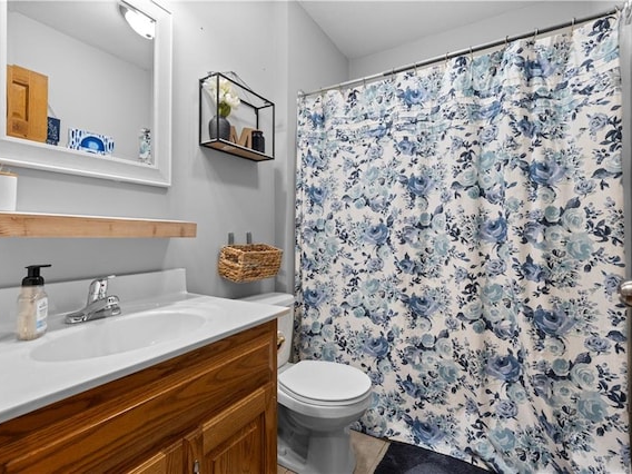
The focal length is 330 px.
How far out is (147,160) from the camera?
1.26 meters

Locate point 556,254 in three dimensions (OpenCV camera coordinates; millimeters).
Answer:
(1035, 74, 1475)

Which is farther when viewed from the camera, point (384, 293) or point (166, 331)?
point (384, 293)

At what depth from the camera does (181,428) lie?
0.77 meters

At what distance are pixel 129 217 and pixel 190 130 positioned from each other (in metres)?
0.49

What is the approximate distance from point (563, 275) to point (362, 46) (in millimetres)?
2122

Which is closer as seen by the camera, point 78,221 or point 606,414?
point 78,221

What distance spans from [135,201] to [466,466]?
1858mm

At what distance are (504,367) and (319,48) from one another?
88.5 inches

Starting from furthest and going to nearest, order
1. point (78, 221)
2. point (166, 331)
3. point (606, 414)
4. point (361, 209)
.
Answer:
point (361, 209) → point (606, 414) → point (166, 331) → point (78, 221)

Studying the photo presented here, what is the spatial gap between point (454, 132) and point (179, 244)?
4.61 ft

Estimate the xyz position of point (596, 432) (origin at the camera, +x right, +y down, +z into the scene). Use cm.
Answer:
(113, 79, 138)

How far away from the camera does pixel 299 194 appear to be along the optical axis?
2044mm

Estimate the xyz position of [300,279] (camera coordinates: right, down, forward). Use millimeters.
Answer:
(-95, 262, 2041)

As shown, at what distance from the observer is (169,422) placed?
0.74m

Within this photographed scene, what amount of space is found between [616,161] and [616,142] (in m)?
0.08

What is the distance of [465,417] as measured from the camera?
165 cm

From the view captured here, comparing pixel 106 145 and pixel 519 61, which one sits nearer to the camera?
pixel 106 145

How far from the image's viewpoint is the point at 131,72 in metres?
1.22

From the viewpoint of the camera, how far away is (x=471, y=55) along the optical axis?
1.65 m

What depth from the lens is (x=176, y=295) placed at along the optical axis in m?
1.33

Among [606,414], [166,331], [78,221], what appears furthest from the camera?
[606,414]

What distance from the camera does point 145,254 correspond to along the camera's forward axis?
49.6 inches
